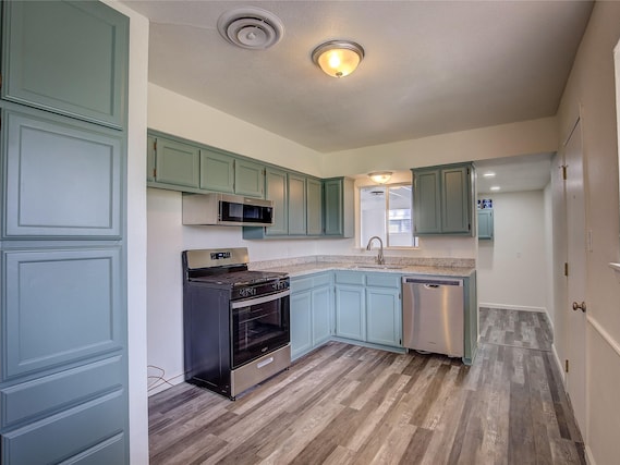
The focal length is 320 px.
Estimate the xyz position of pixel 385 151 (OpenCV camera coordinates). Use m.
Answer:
(1.01, -1.08, 4.30)

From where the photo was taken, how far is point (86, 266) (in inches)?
59.7

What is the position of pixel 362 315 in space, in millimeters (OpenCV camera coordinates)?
(631, 993, 3862)

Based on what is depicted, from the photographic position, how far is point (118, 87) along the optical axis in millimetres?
1640

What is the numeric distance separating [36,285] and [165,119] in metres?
1.80

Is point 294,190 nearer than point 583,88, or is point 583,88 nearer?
point 583,88

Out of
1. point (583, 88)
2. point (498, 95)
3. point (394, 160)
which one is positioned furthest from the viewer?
point (394, 160)

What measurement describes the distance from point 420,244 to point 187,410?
10.4 feet

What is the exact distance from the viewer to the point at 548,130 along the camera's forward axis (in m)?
3.30

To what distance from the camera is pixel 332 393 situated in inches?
108

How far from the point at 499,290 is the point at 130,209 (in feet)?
20.6

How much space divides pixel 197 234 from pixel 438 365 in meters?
2.77

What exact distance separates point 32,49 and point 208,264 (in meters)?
2.09

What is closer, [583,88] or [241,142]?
[583,88]

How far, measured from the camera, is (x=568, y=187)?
2.55 metres

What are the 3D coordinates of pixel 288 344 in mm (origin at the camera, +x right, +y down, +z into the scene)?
(-215, 1116, 3210)

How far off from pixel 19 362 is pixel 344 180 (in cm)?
389

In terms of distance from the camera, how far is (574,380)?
237 cm

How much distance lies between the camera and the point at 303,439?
2.13 meters

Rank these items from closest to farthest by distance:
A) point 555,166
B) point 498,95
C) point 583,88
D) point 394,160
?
1. point 583,88
2. point 498,95
3. point 555,166
4. point 394,160

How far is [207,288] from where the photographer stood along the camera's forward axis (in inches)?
111

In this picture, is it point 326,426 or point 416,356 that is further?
point 416,356

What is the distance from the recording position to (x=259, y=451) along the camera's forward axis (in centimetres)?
202
